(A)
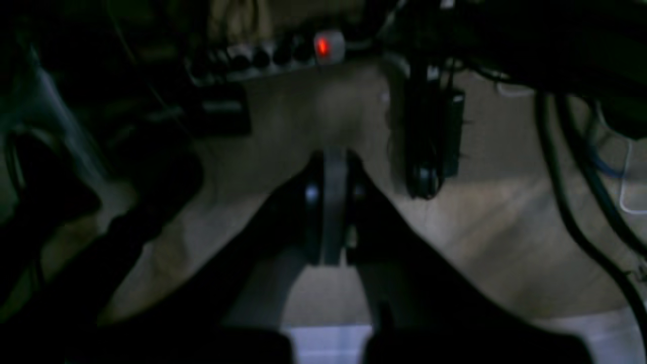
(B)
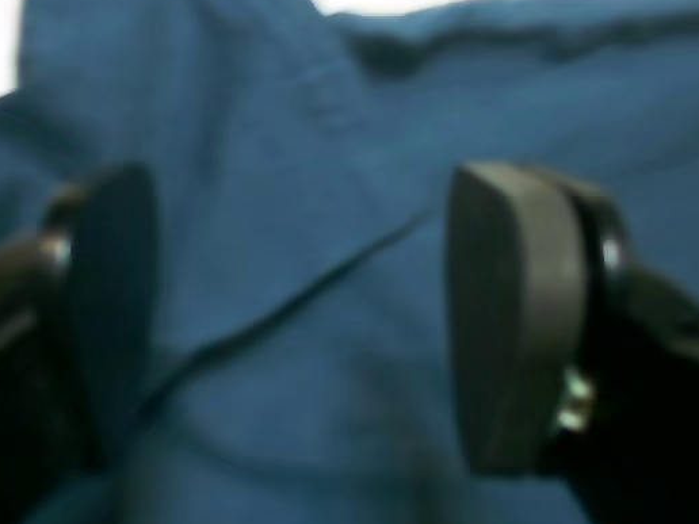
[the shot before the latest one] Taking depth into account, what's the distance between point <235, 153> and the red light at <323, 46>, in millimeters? Around 367 mm, point to point.
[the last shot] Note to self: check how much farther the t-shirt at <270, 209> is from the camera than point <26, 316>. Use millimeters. The t-shirt at <270, 209> is farther by 118 mm.
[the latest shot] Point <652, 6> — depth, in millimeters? Approximately 235 mm.
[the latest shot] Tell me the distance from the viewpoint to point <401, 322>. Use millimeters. Close to 197 mm.
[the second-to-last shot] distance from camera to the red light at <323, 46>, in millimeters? Approximately 513 mm.
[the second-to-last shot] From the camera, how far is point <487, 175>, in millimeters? That's 760 mm.
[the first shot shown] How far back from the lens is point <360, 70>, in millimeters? Its depth is about 616 mm.
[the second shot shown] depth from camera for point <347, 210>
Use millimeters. 201 mm or so.
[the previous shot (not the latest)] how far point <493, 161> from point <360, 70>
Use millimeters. Close to 438 mm.
